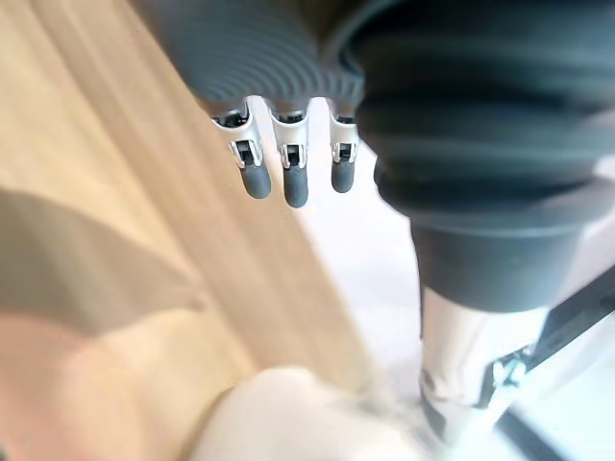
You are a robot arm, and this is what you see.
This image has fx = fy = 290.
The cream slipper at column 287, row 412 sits ten centimetres from the camera.
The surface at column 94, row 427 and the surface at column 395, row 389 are twenty-one centimetres apart.
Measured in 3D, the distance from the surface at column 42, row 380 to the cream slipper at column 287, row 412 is nine centimetres.
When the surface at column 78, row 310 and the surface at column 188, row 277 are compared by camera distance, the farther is the surface at column 188, row 277.
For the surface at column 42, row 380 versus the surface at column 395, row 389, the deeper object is the surface at column 395, row 389.
